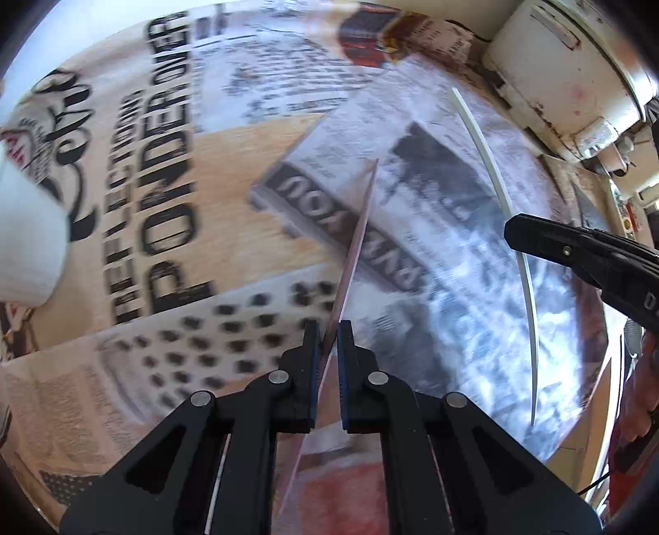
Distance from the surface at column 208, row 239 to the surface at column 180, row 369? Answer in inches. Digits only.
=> 2.9
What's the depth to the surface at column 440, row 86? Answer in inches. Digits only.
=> 8.6
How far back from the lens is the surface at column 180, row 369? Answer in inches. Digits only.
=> 4.3
